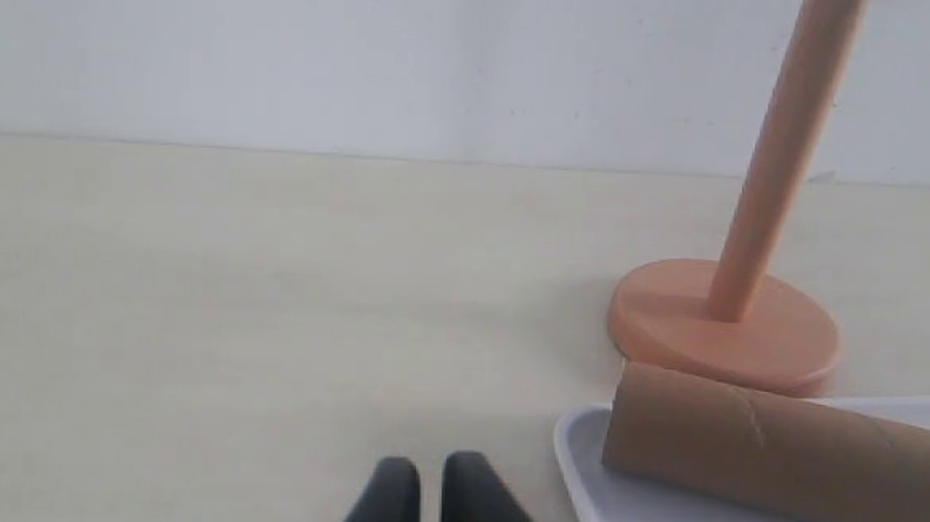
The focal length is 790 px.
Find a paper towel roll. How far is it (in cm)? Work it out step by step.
Location: (810, 461)
Edges: (772, 510), (798, 400)
Span in the image = √((798 − 772)² + (510 − 400)²) = 113 px
True span ≈ 4.9 cm
Depth = focal length × true span ÷ span in the image = 790 × 4.9 ÷ 113 = 34.3 cm
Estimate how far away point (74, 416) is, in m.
0.388
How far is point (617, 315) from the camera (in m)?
0.464
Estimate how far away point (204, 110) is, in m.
0.655
